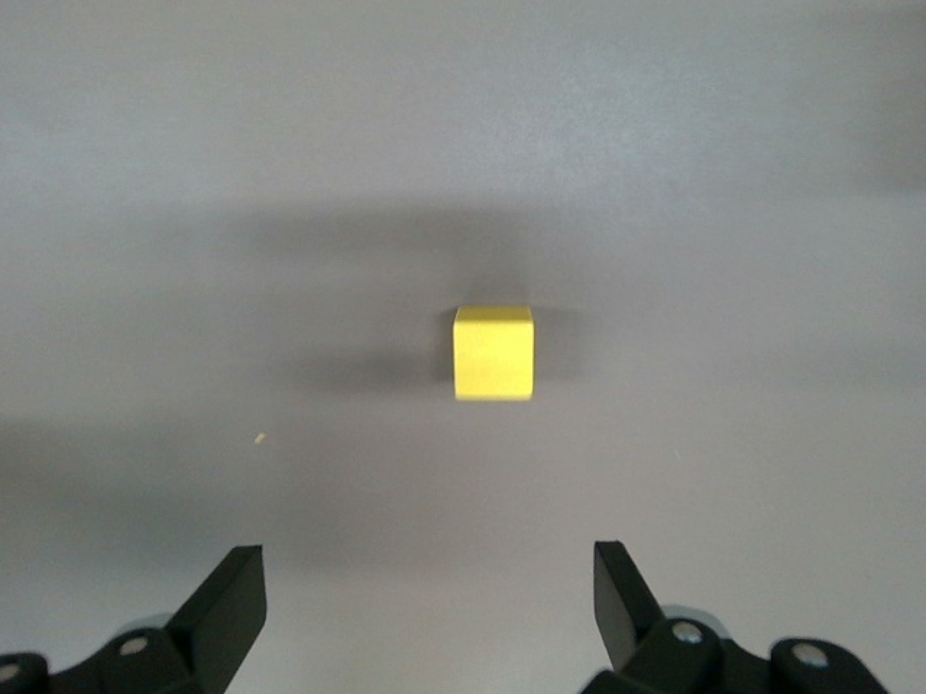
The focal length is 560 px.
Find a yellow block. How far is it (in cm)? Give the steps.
Position in the image: (494, 336)
Endpoints: (455, 352), (533, 352)
Apparent size = 533 − 455 = 78 px
True size ≈ 4.8 cm
Distance from the camera = focal length × true size / apparent size = 560 × 4.8 / 78 = 34.5 cm
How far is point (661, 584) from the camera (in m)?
0.443
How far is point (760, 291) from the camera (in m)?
0.371
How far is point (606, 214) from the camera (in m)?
0.364
